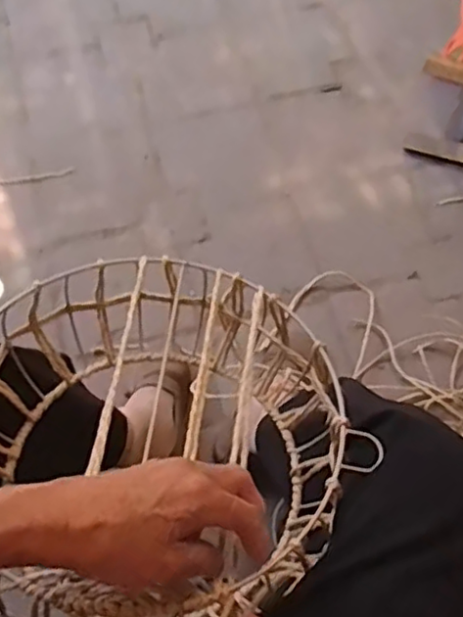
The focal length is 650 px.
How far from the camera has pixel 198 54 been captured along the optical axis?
1.295 meters

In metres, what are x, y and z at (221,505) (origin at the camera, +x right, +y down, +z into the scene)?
(-0.006, 0.111, 0.354)

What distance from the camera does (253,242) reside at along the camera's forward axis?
3.511 feet

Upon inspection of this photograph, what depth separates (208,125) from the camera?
3.965ft

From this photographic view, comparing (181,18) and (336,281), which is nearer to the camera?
(336,281)

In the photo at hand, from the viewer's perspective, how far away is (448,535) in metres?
0.395

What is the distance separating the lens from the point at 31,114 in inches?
47.63

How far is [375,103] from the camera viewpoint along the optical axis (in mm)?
1222

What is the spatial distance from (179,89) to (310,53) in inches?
10.35

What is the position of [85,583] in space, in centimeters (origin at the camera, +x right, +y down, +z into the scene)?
(-8.8, 16.5, 38.1)

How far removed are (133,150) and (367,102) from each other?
1.426ft

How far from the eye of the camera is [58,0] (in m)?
1.353

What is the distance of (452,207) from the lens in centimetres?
110.2

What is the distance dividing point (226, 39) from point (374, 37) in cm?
28.6

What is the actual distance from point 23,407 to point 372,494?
318 millimetres

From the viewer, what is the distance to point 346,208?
1.108 meters

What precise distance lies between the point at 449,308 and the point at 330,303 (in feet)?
0.629

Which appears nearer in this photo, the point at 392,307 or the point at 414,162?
the point at 392,307

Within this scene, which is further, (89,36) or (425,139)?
(89,36)

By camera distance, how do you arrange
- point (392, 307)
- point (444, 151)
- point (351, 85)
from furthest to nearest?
point (351, 85) > point (444, 151) > point (392, 307)

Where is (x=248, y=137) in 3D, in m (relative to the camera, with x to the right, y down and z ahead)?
(0.032, -0.299, 1.193)

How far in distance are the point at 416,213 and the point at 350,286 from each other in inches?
7.70

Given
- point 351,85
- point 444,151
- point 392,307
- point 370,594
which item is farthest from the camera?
point 351,85
